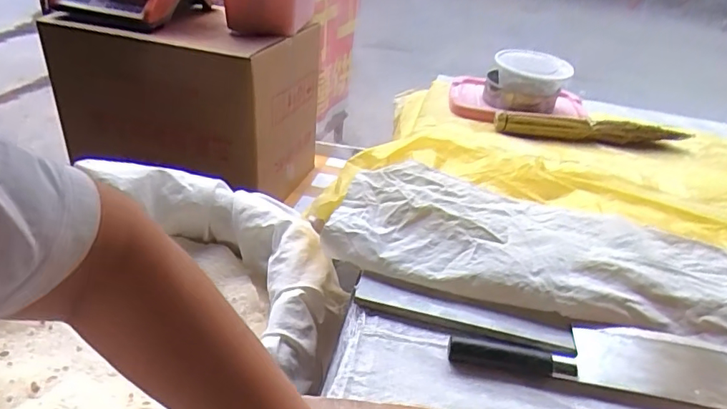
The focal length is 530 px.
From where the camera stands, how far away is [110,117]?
1185 mm

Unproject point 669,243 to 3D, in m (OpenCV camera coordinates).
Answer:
(0.365, 0.046, 0.628)

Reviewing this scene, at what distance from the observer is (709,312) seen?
545mm

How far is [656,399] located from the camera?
48.0 centimetres

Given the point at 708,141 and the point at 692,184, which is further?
the point at 708,141

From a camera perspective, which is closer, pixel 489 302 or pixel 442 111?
pixel 489 302

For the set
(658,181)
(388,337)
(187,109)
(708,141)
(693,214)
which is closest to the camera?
(388,337)

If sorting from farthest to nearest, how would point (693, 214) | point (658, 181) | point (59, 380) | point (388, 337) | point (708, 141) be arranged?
1. point (708, 141)
2. point (658, 181)
3. point (693, 214)
4. point (59, 380)
5. point (388, 337)

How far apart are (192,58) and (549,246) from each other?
2.507 feet

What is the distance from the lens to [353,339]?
20.03 inches

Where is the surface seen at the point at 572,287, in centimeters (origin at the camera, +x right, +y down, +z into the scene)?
(21.5, 8.6, 54.3)

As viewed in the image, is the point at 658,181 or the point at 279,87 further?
the point at 279,87

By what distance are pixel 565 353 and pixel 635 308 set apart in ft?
0.349

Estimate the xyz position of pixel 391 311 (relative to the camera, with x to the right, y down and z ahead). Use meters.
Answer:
(0.028, 0.110, 0.541)

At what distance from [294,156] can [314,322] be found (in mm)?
679

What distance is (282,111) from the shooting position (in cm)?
111.0

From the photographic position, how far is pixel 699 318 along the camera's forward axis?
54.2 centimetres

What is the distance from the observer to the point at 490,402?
47.0 centimetres

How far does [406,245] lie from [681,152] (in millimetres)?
632

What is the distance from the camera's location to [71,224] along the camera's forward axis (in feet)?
0.791

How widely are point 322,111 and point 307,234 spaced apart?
1.086 meters

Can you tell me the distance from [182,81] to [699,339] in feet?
3.167

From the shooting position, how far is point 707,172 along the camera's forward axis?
2.737 ft
